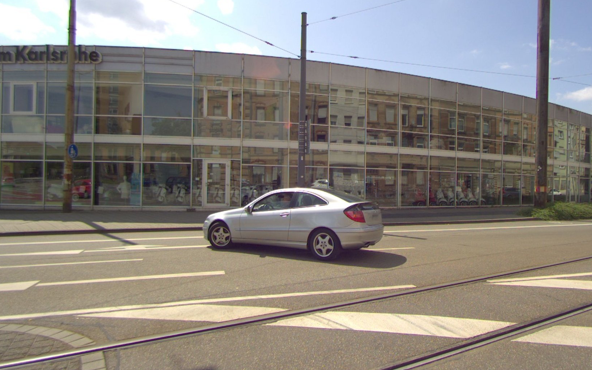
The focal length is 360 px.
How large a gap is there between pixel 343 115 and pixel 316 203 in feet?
60.6

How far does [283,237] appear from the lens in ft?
24.6

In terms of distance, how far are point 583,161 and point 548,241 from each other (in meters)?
25.8

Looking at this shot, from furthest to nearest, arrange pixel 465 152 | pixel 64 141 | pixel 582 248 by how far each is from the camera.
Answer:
pixel 465 152 → pixel 64 141 → pixel 582 248

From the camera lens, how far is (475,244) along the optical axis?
26.2ft

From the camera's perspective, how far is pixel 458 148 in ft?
67.1

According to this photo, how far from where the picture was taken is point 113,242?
8.41 m

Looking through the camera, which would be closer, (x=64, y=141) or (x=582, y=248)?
(x=582, y=248)

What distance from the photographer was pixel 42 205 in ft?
52.0

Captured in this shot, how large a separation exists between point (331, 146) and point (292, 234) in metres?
11.7

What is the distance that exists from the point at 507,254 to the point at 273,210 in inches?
189

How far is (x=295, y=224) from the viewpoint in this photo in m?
7.21

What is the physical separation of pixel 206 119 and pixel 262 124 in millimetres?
2576

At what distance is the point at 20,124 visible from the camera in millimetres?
16780

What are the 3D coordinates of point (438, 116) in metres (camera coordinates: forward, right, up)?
(25.01, 10.24, 4.68)

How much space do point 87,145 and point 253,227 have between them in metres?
13.9

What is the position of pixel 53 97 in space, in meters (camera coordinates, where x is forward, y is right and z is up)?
(22.42, -14.80, 5.14)

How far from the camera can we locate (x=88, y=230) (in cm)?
1053

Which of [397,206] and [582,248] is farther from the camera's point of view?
[397,206]

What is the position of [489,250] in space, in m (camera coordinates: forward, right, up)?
(7.40, 4.12, -1.34)

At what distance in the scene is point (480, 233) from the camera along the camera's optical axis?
9.93 meters

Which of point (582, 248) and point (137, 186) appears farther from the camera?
point (137, 186)

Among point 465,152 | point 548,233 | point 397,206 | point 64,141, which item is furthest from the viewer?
point 465,152
